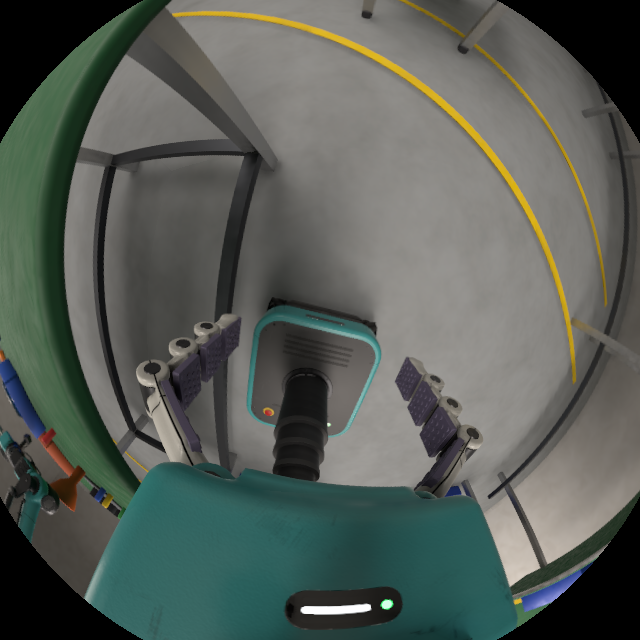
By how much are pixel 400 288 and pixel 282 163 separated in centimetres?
74.2

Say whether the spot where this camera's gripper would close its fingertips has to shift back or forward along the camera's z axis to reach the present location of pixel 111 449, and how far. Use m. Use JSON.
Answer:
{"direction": "forward", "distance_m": 0.027}

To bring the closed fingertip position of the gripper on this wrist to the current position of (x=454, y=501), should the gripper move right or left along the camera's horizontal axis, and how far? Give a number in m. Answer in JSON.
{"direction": "right", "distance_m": 0.031}

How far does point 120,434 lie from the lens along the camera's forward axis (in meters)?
1.515

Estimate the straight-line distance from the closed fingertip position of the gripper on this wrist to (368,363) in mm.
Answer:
664

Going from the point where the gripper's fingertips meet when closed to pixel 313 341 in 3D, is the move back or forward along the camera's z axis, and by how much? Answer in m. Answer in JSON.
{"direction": "forward", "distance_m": 0.601}

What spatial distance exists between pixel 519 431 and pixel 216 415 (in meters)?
2.552

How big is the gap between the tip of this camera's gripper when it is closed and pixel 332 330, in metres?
0.589

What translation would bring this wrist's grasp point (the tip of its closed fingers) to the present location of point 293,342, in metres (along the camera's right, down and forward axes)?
(-0.093, 0.056, 0.605)

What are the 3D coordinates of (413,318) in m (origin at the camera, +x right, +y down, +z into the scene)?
(0.435, -0.007, 0.962)

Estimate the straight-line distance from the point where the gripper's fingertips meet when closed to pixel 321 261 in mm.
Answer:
787

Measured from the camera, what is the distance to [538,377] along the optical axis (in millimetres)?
1091

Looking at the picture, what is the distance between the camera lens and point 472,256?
84.6cm

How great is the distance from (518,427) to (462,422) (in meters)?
0.905

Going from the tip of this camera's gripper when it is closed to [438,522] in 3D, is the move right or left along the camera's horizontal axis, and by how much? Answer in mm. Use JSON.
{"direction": "right", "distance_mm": 24}

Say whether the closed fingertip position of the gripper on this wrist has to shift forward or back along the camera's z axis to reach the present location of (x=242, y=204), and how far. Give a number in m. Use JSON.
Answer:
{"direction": "forward", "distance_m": 0.477}

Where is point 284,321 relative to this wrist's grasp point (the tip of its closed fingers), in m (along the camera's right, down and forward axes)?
(-0.120, -0.017, 0.581)

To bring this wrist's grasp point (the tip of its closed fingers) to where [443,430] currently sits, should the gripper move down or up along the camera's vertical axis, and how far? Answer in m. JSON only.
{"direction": "down", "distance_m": 0.032}

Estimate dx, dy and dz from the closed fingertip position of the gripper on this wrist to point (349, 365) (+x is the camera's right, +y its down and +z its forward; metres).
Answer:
(0.105, 0.142, 0.631)

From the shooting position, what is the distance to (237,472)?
57.77 inches
